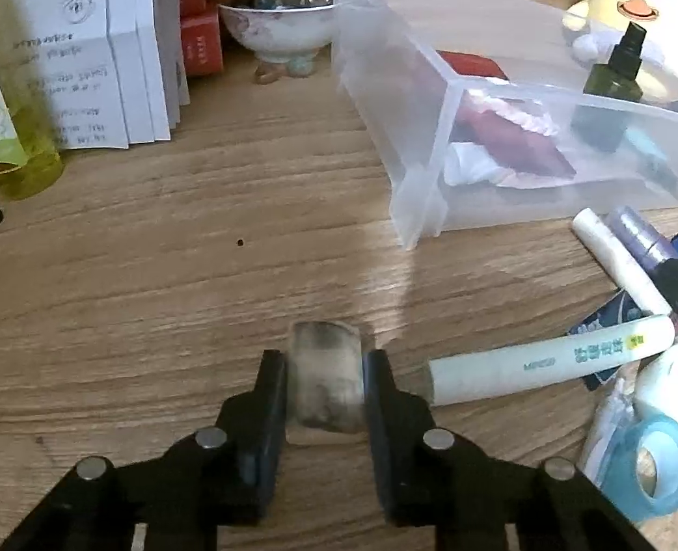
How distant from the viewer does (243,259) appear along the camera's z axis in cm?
15.9

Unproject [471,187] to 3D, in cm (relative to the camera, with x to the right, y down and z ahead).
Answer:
(5.3, -3.4, 15.0)

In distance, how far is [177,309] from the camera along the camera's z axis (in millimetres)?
143

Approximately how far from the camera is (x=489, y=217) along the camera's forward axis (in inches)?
6.75

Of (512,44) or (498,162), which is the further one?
(512,44)

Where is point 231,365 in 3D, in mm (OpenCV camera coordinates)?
(-36, 31, 131)

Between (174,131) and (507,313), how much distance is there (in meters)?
0.20

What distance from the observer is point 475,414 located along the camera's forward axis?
12.5 centimetres

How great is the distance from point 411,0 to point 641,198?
19.1cm

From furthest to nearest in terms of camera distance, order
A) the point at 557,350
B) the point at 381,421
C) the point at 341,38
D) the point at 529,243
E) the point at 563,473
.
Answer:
1. the point at 341,38
2. the point at 529,243
3. the point at 557,350
4. the point at 381,421
5. the point at 563,473

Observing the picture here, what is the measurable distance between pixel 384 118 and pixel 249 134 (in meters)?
0.08

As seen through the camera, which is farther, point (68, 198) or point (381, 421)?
point (68, 198)

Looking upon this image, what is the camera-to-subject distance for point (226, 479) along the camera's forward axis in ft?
0.23

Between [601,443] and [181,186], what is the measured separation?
211 mm

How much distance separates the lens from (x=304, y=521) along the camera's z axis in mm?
102

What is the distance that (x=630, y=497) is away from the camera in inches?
3.59

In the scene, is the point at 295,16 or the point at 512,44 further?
the point at 512,44

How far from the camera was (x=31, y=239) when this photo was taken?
0.514 feet

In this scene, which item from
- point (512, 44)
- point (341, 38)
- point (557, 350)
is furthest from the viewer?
point (512, 44)

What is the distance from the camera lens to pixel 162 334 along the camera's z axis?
13.6 cm

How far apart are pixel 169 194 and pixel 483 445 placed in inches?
6.80

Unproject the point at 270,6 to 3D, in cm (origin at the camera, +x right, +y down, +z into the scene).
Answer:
(-4.3, -17.4, 21.4)

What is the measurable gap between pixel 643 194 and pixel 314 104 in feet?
0.69
